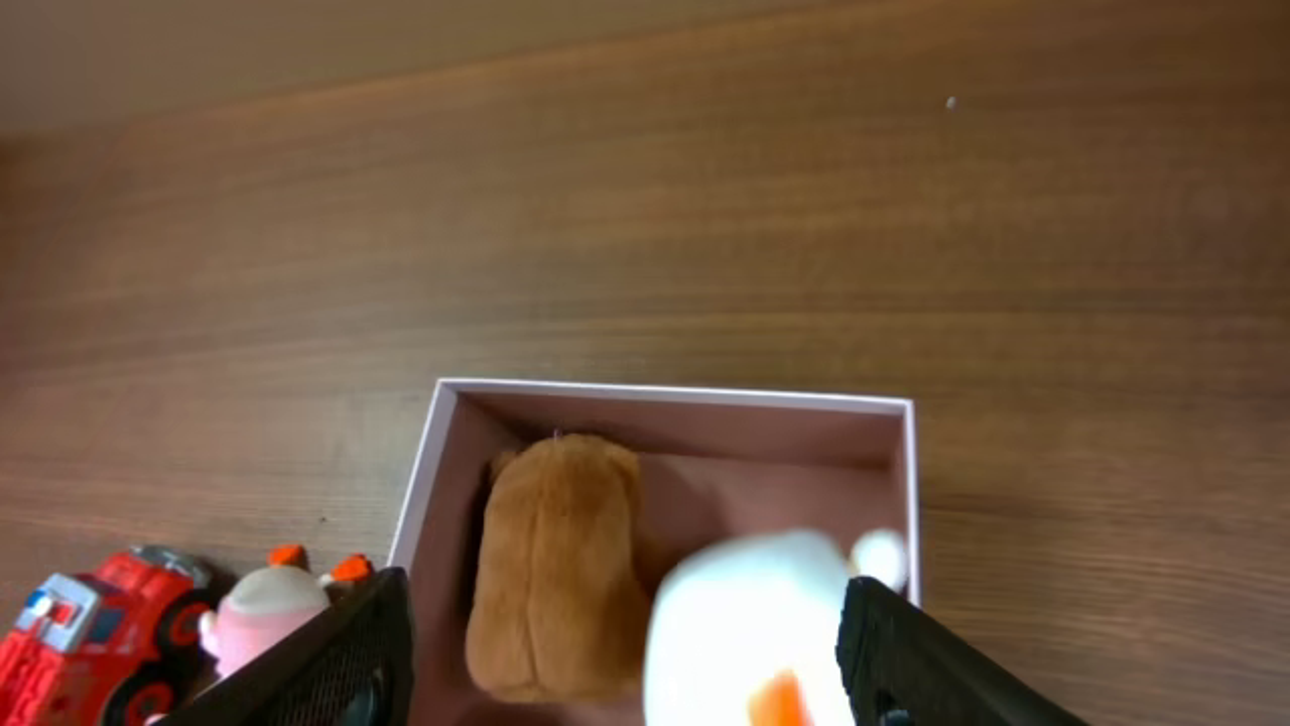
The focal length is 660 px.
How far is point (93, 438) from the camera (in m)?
0.453
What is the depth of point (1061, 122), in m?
0.359
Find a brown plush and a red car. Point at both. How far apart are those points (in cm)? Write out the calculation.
Brown plush: pixel (557, 626), depth: about 23.4 cm
Red car: pixel (101, 648), depth: about 32.0 cm
Difference across the image: about 24.1 cm
Depth difference = 32.0 - 23.4 = 8.6 cm
Straight-line distance = sqrt(difference across the image^2 + depth difference^2) = sqrt(24.1^2 + 8.6^2) = 25.6 cm
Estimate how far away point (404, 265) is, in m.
0.443
